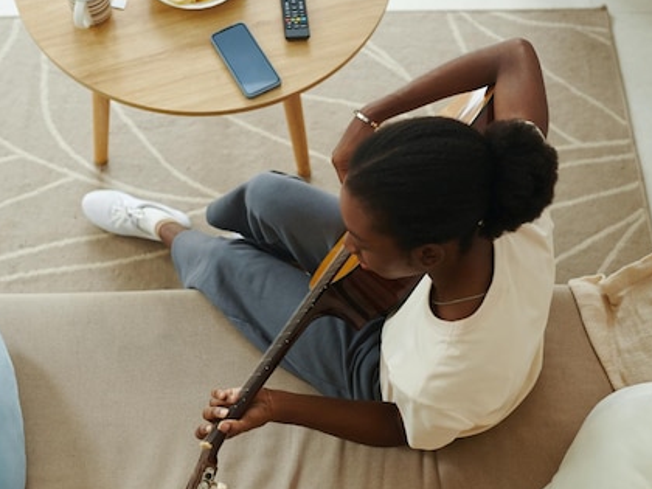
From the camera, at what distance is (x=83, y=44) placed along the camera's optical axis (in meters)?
1.58

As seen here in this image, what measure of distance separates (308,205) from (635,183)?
3.38ft

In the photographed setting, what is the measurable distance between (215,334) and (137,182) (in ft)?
2.23

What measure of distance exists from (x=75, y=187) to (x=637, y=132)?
1.46 meters

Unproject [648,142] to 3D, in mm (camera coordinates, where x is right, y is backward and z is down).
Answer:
(846, -2235, -270)

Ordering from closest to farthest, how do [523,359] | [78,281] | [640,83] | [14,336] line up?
1. [523,359]
2. [14,336]
3. [78,281]
4. [640,83]

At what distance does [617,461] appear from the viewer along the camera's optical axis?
1.18 meters

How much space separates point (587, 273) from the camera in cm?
203

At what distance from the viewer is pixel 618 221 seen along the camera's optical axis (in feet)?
6.91

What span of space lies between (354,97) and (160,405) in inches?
42.7

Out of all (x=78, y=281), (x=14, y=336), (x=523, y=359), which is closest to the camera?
(x=523, y=359)

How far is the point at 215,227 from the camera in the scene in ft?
5.97

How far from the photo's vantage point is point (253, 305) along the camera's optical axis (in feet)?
4.86

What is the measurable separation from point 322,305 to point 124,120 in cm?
99

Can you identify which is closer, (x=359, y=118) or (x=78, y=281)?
(x=359, y=118)

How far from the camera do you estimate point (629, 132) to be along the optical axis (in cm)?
223

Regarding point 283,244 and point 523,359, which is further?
point 283,244

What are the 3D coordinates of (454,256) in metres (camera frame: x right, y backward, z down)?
(0.16, -1.06, 0.02)

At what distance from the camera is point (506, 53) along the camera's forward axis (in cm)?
145

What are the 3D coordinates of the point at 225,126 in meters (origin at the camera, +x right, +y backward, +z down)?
(-0.26, -2.13, -0.30)

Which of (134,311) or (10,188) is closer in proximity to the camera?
(134,311)

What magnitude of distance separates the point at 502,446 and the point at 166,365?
59 cm

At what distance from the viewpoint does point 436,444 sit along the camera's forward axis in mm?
1277
